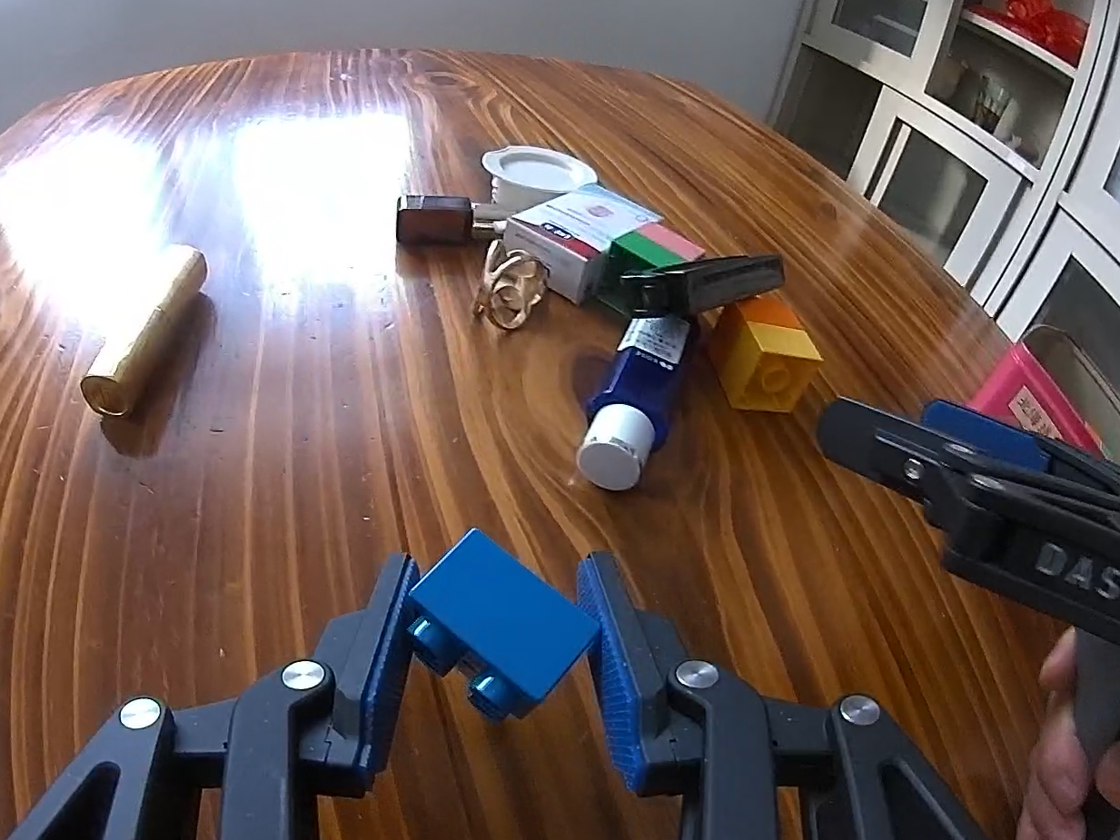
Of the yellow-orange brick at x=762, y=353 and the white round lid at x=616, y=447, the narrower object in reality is the white round lid.
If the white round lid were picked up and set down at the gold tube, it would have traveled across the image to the left.
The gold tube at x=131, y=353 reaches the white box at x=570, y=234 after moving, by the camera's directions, 16.2cm to the right, 6.0cm up and 7.1cm forward.
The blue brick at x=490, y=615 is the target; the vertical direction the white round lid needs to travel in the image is down.
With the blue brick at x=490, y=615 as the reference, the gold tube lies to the left in the picture.
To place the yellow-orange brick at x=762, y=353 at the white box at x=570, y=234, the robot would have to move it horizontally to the left in the image.
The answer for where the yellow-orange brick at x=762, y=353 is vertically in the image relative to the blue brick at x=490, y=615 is up.
